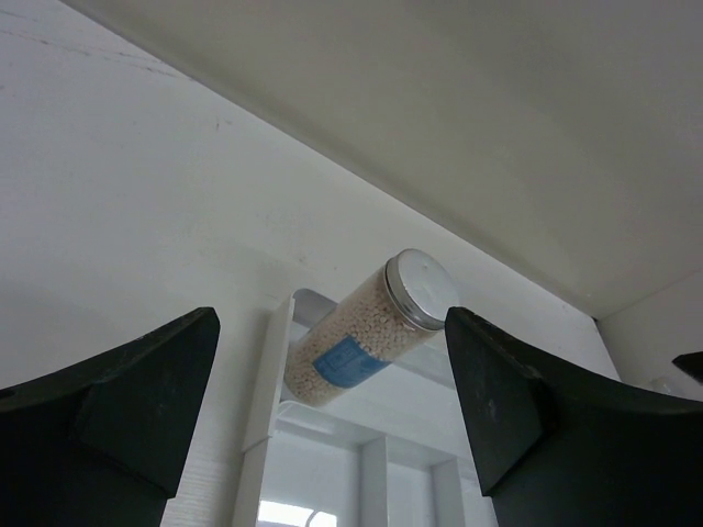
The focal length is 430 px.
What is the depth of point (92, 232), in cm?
33.0
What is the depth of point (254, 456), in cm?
28.4
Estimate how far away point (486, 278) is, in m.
0.687
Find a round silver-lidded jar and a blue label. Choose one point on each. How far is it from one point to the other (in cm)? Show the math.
Round silver-lidded jar: pixel (397, 310), depth ≈ 26.9 cm
Blue label: pixel (345, 367), depth ≈ 31.1 cm
Gap in the image plane ≈ 5.6 cm
Depth gap = 31.1 - 26.9 = 4.2 cm
Total distance = √(gap in the image plane² + depth gap²) = √(5.6² + 4.2²) = 7.0 cm
